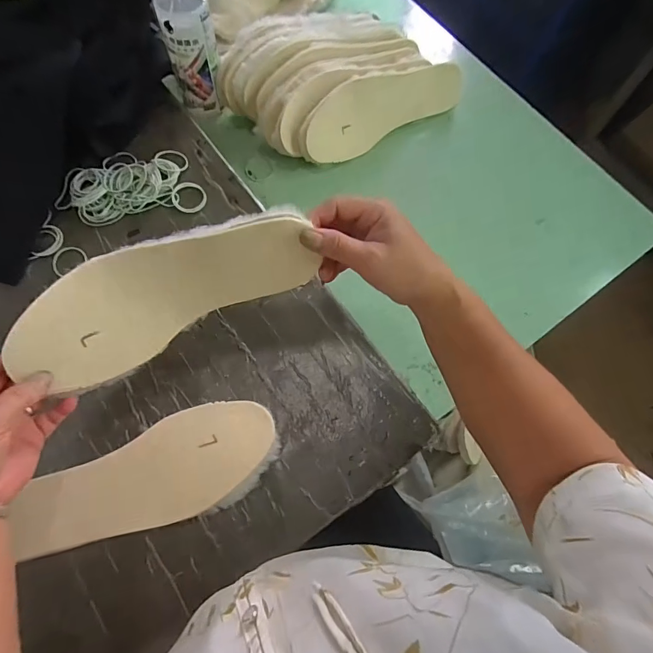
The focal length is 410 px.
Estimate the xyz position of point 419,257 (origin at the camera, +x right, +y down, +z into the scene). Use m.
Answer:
(0.074, -0.055, 0.331)

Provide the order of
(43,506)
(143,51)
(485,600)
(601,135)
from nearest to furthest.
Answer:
(485,600) < (43,506) < (143,51) < (601,135)

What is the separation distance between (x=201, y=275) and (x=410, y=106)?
436mm

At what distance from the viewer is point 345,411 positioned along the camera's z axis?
441 mm

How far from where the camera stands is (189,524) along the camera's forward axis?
40.1 centimetres

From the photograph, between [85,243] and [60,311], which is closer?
[60,311]

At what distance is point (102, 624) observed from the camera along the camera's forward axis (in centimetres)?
36.7

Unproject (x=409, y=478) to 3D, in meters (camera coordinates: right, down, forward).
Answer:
(0.206, 0.378, 1.022)

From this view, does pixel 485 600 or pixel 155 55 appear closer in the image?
pixel 485 600

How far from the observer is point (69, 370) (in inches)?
14.00

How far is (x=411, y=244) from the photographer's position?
32.9 cm

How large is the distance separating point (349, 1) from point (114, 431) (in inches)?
31.53

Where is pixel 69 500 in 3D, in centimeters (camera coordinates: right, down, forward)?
(-24.4, 16.5, 38.9)

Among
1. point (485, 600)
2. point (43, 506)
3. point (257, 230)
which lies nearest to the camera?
point (485, 600)

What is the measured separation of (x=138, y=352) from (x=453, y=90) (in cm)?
56.6

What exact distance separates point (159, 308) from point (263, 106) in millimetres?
344

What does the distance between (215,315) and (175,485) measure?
0.605ft

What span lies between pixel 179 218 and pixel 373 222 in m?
0.287

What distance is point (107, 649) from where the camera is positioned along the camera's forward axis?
36.0 cm

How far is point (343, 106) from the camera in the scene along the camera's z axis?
1.852 ft

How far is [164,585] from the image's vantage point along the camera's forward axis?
38.3 cm

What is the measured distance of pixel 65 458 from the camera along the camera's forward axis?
16.80 inches

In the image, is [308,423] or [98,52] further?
[98,52]
